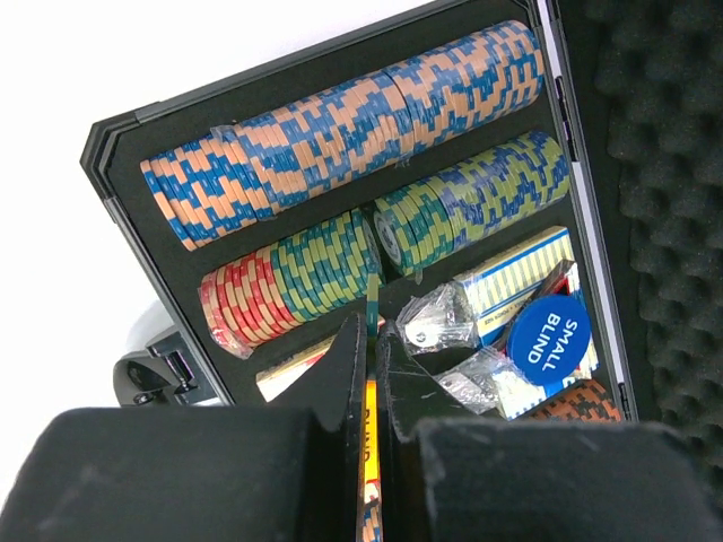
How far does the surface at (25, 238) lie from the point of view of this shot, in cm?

21.1cm

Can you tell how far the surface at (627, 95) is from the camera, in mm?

203mm

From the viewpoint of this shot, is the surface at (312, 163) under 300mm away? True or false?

true

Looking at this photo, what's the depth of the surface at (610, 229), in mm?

237mm

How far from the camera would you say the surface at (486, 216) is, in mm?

202mm

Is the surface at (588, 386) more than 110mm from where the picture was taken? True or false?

true

